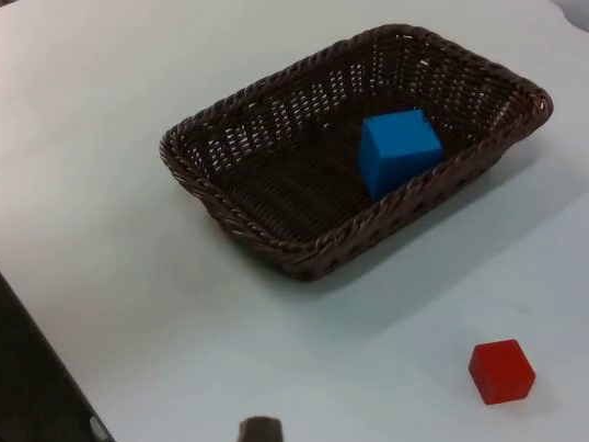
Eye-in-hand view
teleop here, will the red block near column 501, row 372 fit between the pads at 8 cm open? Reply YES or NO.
YES
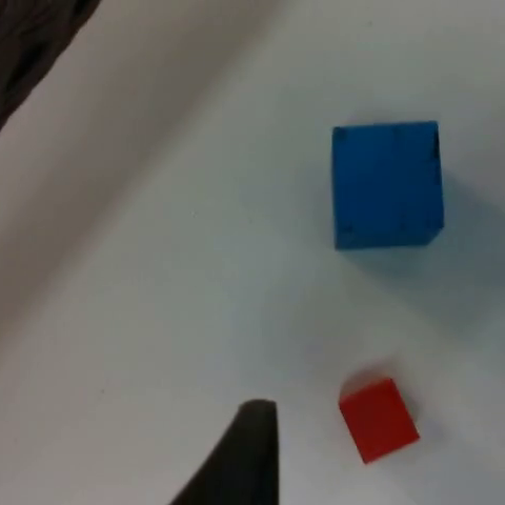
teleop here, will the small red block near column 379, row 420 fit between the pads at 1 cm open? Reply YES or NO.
NO
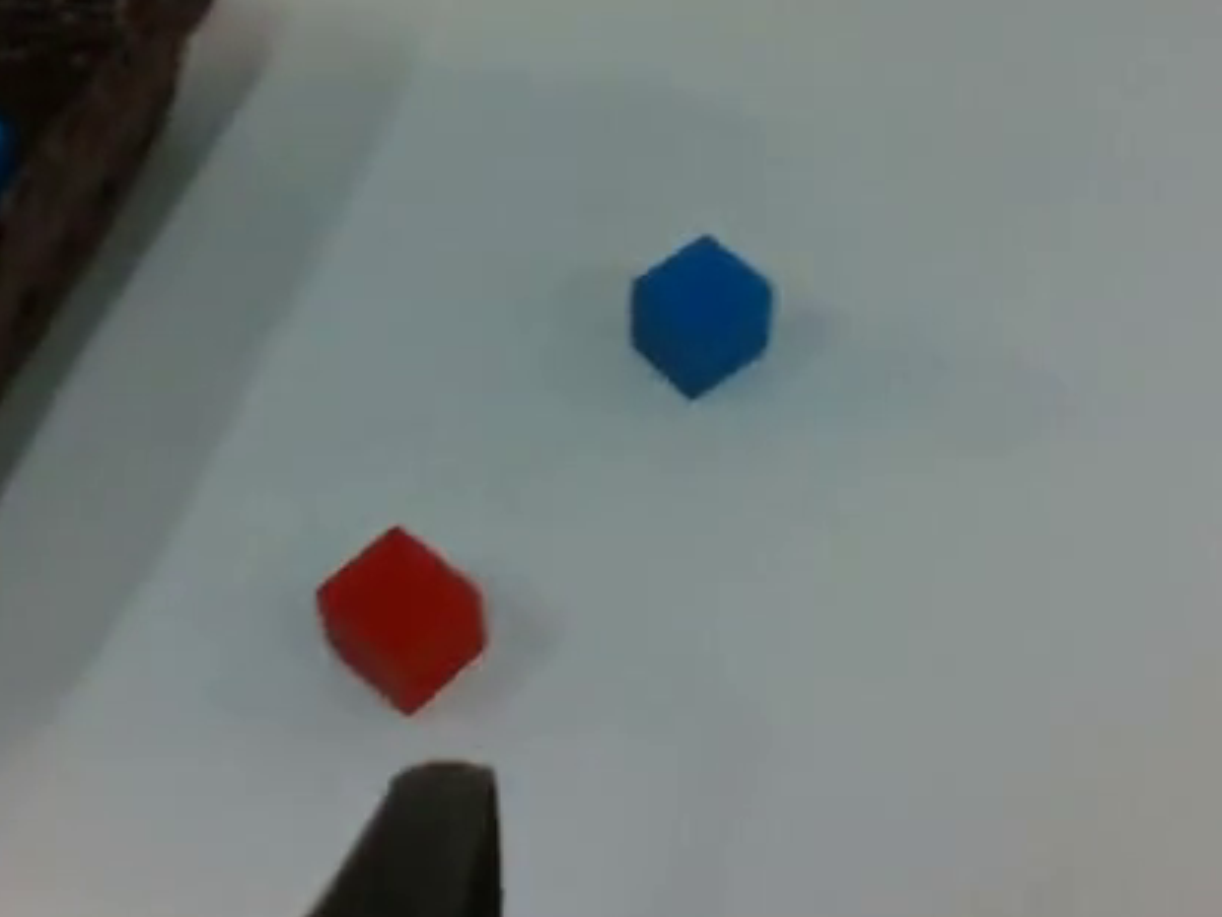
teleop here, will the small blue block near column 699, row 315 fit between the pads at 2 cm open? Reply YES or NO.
NO
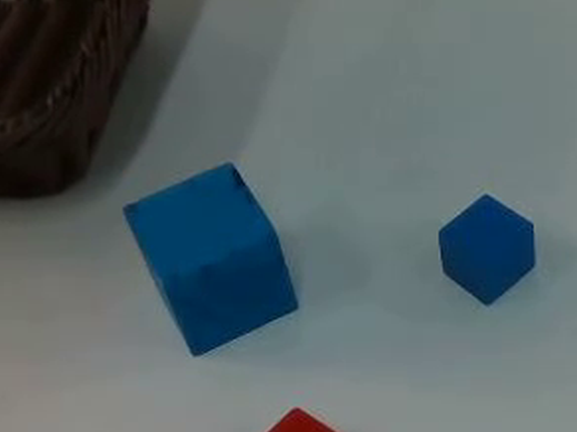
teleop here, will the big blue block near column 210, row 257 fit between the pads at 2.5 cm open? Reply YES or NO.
NO
